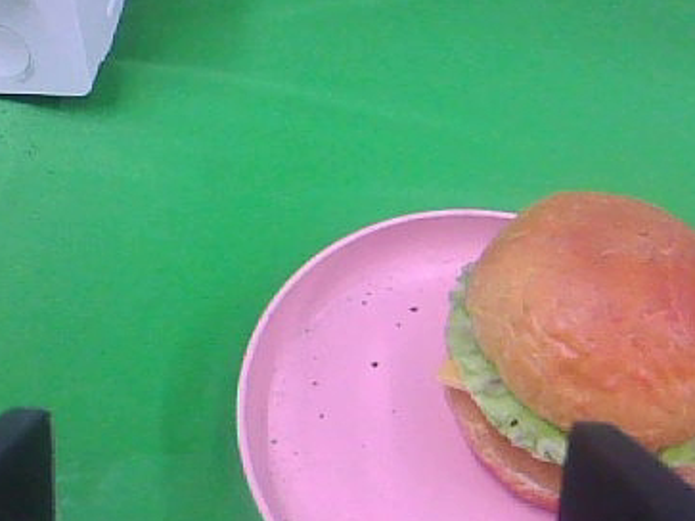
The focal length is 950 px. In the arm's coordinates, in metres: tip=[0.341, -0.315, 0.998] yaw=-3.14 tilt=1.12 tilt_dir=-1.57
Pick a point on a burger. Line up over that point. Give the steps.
Burger: at (600, 328)
Spot straight below the gripper: below the image
Gap right in the image ~ 0.101 m
Gap up in the image ~ 0.139 m
Image right, in the arm's axes = (cos(yaw), sin(yaw)) = (cos(-3.14), sin(-3.14)) = (-1.000, -0.002)
Image up, in the arm's axes = (-sin(yaw), cos(yaw)) = (0.002, -1.000)
Move = gap right * image right + gap up * image up = 0.101 * (-1.000, -0.002) + 0.139 * (0.002, -1.000) = (-0.101, -0.139) m
Target = tip + move = (0.341, -0.315) + (-0.101, -0.139) = (0.240, -0.454) m
Length of the move = sqrt((-0.101)**2 + (-0.139)**2) = 0.172 m
Lined up before moving (within 0.02 m)? 0.172 >= 0.02, so no
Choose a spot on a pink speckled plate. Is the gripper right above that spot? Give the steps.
Pink speckled plate: at (355, 460)
Spot straight below the gripper: below the image
Gap right in the image ~ 0.024 m
Gap up in the image ~ 0.144 m
Image right, in the arm's axes = (cos(yaw), sin(yaw)) = (cos(-3.14), sin(-3.14)) = (-1.000, -0.002)
Image up, in the arm's axes = (-sin(yaw), cos(yaw)) = (0.002, -1.000)
Move = gap right * image right + gap up * image up = 0.024 * (-1.000, -0.002) + 0.144 * (0.002, -1.000) = (-0.024, -0.144) m
Target = tip + move = (0.341, -0.315) + (-0.024, -0.144) = (0.317, -0.459) m
Length of the move = sqrt((-0.024)**2 + (-0.144)**2) = 0.146 m
Lined up (within 0.02 m)? 0.146 >= 0.02, so no
